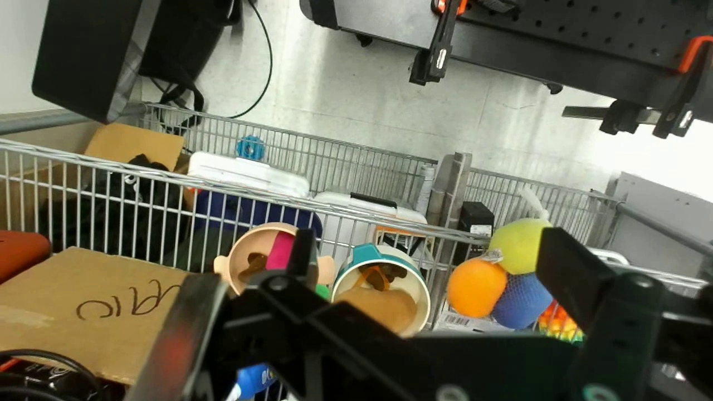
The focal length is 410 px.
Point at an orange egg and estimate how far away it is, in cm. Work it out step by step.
Location: (479, 277)
Opposite edges: (467, 315), (484, 260)
Apparent span = sqrt((484 - 467)^2 + (315 - 260)^2) = 58 px
Physical span ≈ 7.4 cm
Distance from the camera = focal length * physical span / apparent span = 410 * 7.4 / 58 = 52.3 cm
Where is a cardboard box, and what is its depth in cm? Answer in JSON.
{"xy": [85, 305], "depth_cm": 48.2}
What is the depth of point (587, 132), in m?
1.227
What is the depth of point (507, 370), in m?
0.085
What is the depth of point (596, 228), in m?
1.227
